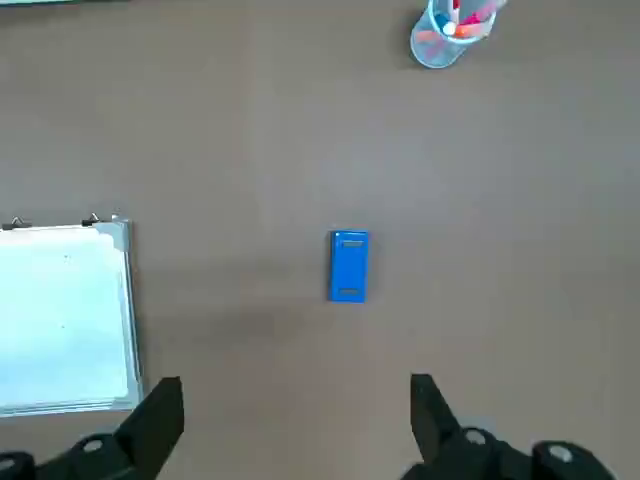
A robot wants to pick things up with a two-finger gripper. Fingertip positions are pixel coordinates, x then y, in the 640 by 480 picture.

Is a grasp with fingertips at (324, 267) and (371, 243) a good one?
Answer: Yes

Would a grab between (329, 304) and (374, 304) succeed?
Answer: No

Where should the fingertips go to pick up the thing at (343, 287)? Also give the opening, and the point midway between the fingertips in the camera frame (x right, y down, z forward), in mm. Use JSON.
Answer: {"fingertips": [[324, 264], [371, 265]], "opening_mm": 74, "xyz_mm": [41, 36, 606]}

